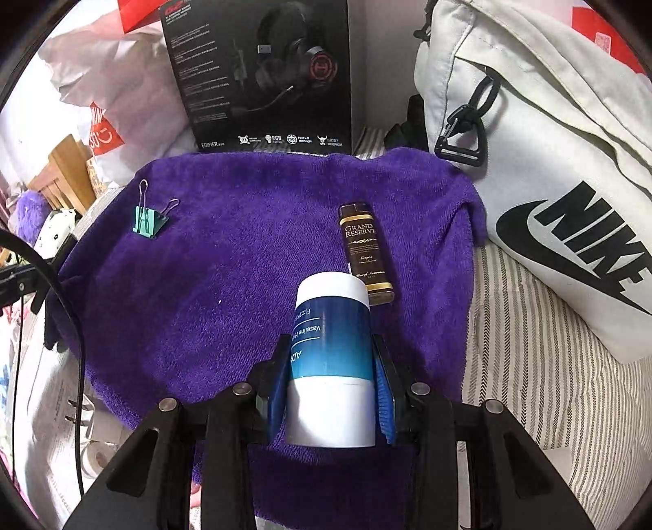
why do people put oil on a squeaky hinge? oil cuts the friction between the moving parts, so the squeak goes away.
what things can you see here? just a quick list towel, container, binder clip, small brown item, headset box, nike bag, plastic bag, gripper
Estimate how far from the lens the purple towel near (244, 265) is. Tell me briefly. Approximately 16.3 centimeters.
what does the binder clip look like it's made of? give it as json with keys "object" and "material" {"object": "binder clip", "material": "metal"}
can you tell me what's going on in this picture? a black gripper is reaching around a white and blue container on a purple towel, with a binder clip, a small brown item, a box and bags nearby.
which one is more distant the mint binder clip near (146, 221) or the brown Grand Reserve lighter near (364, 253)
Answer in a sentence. The more distant is the mint binder clip.
